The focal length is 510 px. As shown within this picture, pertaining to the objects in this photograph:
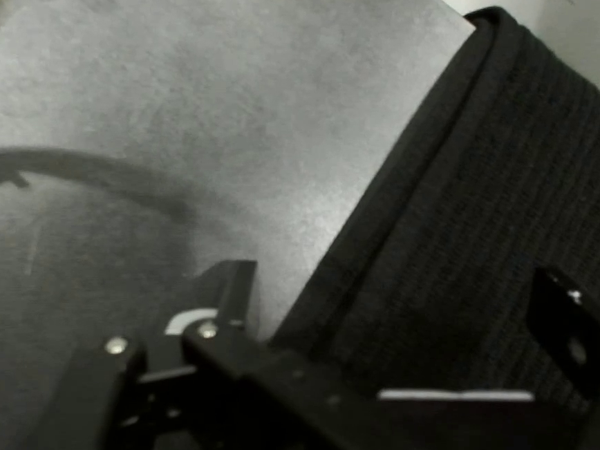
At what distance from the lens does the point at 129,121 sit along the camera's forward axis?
0.519 feet

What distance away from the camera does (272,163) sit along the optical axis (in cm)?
16.8

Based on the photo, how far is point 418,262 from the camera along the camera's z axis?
171 millimetres

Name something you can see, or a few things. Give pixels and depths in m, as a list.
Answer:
- cloth (525, 190): 0.181 m

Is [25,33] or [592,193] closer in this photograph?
[25,33]

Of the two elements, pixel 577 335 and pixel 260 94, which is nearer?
pixel 577 335

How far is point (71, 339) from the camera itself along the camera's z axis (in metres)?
0.15

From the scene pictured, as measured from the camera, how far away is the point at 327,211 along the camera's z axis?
0.563 ft

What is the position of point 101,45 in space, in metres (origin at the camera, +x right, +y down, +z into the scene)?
(-0.061, -0.055, 0.158)

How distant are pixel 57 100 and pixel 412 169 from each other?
11.5 cm

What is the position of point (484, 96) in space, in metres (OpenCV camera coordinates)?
(0.066, -0.046, 0.180)

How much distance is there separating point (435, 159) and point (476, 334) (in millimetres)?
63

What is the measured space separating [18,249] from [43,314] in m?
0.02

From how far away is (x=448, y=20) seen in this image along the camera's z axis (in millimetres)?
187

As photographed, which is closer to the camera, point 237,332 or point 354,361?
point 237,332

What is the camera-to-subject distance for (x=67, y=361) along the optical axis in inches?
5.86

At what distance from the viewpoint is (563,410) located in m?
0.09

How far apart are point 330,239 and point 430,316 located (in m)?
0.04
